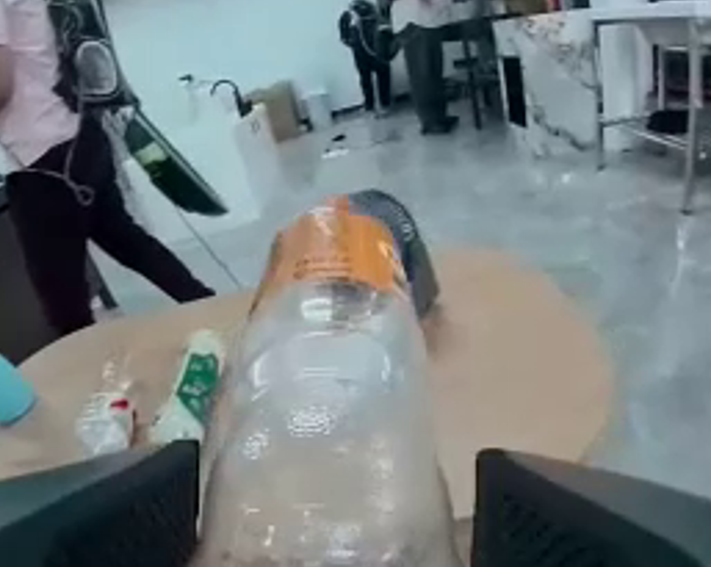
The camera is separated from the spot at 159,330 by 2.3 feet.
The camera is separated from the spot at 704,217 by 4.5 feet.
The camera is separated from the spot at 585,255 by 4.5 feet.
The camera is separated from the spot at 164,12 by 13.9 feet.
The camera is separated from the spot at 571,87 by 6.7 feet.
